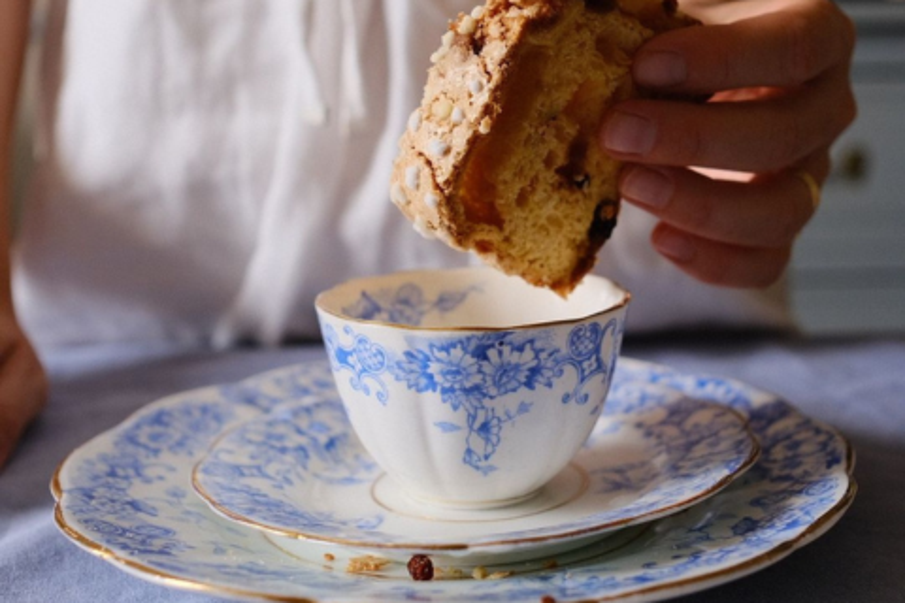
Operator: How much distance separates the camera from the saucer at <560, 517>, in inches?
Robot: Approx. 14.2 inches.
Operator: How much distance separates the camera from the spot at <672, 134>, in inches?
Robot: Approx. 15.4 inches.
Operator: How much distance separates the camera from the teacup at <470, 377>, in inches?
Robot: Approx. 14.0 inches.
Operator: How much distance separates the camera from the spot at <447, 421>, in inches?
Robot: Approx. 14.2 inches.
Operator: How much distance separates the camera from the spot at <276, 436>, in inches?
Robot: Approx. 16.2 inches.
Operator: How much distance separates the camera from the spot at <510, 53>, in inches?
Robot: Approx. 13.6 inches.
